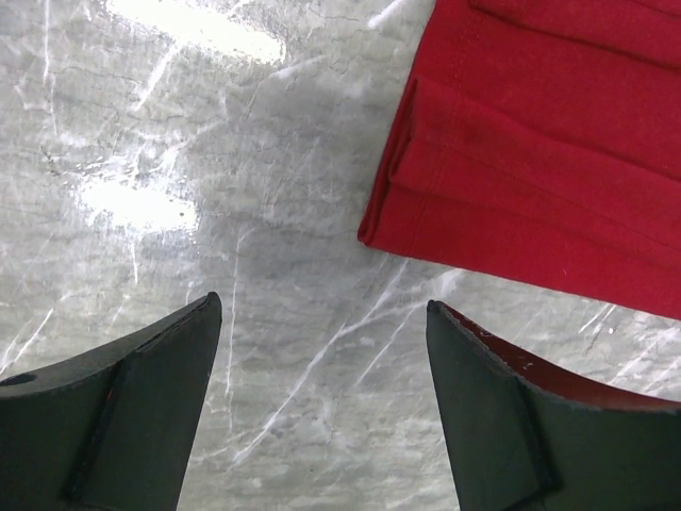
From the viewpoint of this photo, the spot at (129, 165) is 7 inches away.
Comparing the spot at (636, 217) with the spot at (442, 142), the object at greater depth is the spot at (636, 217).
In camera coordinates, the spot at (297, 328) has a depth of 9 inches.
Taking depth into account, the spot at (283, 155) and the spot at (447, 389) are 5 inches apart.
The estimated depth of the spot at (283, 155) from the camera is 7 inches.
Ranking the spot at (447, 389) and the spot at (97, 102) by depth, the farther comes out as the spot at (97, 102).
The actual distance between the spot at (297, 328) and the spot at (636, 217) is close to 8 inches.
Taking depth into account, the spot at (442, 142) and the spot at (97, 102) are 6 inches apart.
